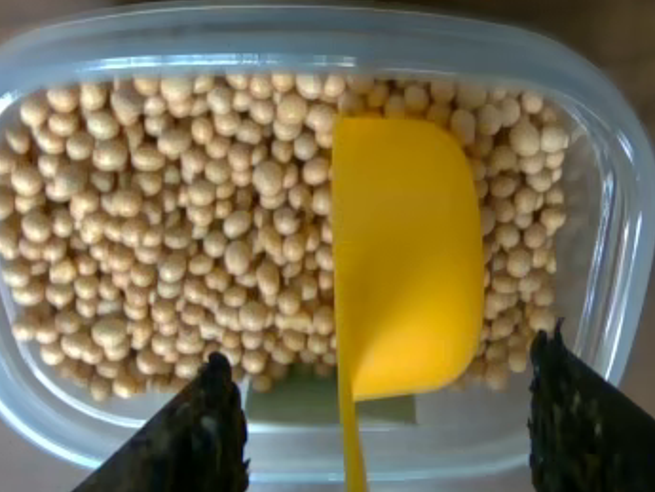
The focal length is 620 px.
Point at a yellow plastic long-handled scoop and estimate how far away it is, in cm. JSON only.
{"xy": [405, 206], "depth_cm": 13.2}
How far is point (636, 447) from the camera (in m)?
0.07
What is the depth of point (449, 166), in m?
0.14
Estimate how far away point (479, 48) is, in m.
0.12
